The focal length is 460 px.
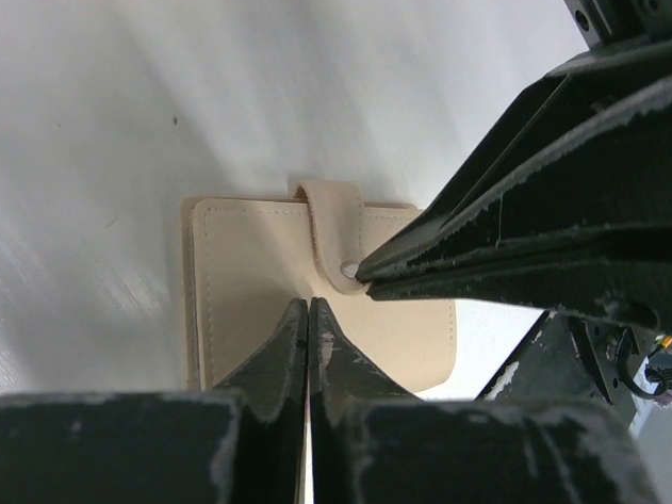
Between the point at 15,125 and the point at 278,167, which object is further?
the point at 278,167

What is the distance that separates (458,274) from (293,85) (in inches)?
3.84

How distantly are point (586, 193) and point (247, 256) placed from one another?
0.320ft

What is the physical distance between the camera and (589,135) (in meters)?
0.072

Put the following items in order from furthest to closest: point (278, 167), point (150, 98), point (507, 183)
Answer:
point (278, 167)
point (150, 98)
point (507, 183)

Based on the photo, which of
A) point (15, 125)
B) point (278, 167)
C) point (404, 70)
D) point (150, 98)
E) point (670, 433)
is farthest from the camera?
point (670, 433)

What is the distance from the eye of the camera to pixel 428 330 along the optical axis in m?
0.183

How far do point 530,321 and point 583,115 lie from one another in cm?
16.4

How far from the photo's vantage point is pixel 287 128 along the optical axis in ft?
0.551

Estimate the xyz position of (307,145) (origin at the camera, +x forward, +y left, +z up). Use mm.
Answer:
(173, 11, 40)

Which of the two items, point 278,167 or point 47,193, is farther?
point 278,167

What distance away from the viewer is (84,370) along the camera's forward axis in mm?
126

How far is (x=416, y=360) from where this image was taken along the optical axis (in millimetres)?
181

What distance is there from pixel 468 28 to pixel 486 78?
2.6 cm

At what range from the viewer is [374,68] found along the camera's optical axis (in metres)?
0.193

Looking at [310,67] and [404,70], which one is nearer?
[310,67]

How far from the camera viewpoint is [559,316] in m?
0.269

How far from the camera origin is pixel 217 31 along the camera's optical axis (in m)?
0.153

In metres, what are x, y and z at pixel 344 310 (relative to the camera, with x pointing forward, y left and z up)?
(0.165, -0.003, -0.021)

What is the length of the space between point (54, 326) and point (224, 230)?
5.4cm

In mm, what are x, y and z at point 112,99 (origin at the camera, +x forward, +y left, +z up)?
(133, 66, 45)

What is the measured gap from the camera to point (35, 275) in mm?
120

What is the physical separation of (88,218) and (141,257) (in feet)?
0.060
